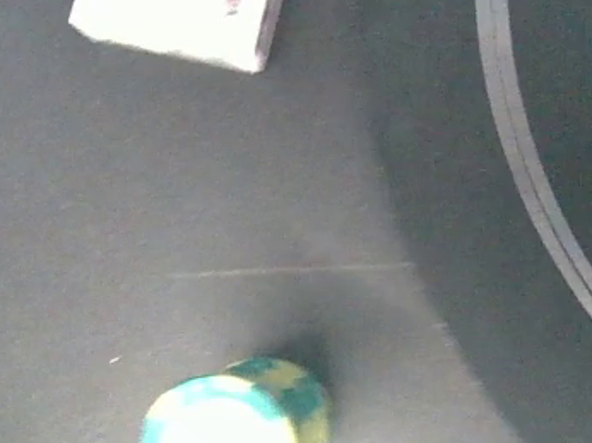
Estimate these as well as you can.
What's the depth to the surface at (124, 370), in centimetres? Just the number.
24.4
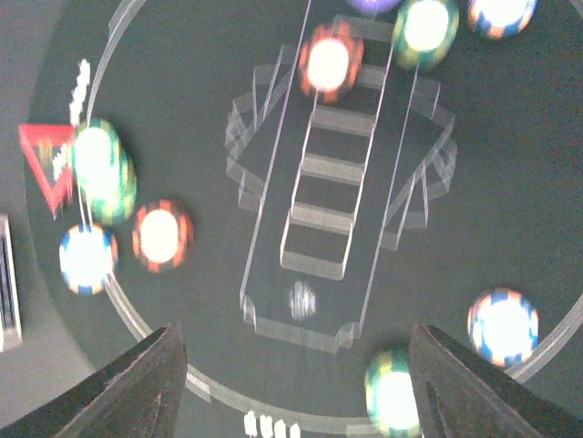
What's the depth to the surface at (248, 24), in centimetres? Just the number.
26.1
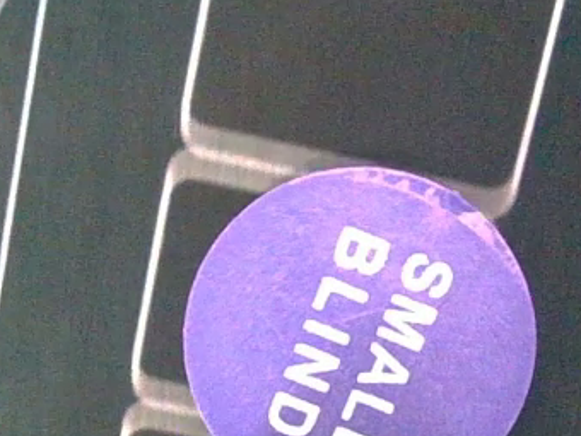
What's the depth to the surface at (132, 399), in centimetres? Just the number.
9.4
